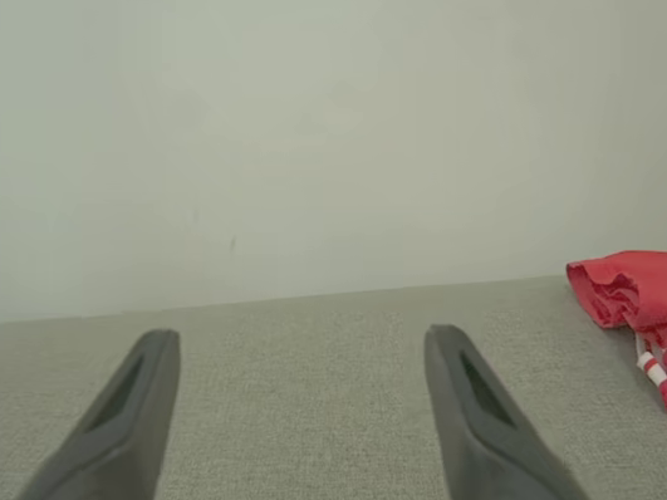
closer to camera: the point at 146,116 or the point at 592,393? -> The point at 592,393
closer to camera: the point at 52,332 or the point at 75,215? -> The point at 52,332
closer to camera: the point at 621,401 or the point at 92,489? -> The point at 92,489
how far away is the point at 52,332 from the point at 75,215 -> 212 mm
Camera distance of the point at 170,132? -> 621 mm
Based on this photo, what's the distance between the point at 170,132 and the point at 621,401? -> 478 mm
